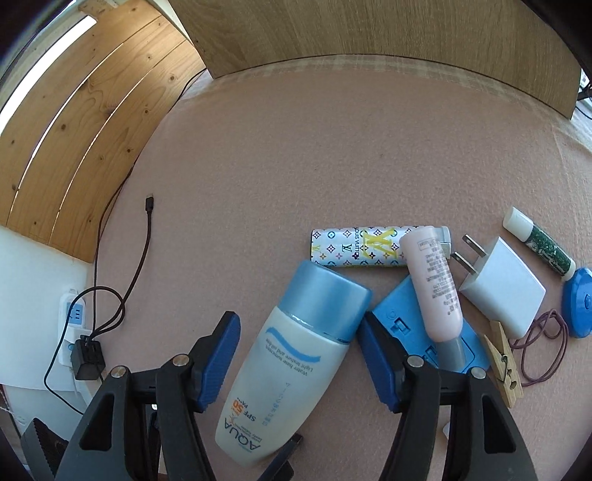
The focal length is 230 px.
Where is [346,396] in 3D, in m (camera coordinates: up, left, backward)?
(-0.081, -0.029, -0.112)

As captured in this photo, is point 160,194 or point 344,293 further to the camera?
point 160,194

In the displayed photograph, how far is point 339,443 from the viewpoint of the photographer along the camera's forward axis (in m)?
0.103

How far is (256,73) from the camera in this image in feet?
0.784

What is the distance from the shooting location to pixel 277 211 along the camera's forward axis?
16.0cm

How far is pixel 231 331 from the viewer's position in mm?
104

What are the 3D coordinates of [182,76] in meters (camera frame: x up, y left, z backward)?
(0.347, 0.222, -0.295)

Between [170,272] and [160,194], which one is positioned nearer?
[170,272]

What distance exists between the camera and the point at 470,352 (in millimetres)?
90

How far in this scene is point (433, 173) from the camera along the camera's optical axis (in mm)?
127

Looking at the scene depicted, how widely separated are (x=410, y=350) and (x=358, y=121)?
0.169 m

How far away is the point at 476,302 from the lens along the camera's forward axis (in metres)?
0.089

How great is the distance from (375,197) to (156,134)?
0.361m

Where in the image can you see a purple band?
(543, 344)

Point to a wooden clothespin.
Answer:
(503,366)

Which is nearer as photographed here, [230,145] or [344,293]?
[344,293]

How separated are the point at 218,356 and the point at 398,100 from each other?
22.6 centimetres

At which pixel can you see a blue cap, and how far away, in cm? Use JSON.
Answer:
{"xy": [325, 296], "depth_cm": 10.2}

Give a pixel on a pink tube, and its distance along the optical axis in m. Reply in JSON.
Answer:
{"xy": [434, 285], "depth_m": 0.089}

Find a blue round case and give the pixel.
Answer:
[579,307]

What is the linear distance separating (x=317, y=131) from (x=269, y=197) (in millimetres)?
71

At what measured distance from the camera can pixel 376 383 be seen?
0.080 meters

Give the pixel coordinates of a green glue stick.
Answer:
(540,244)
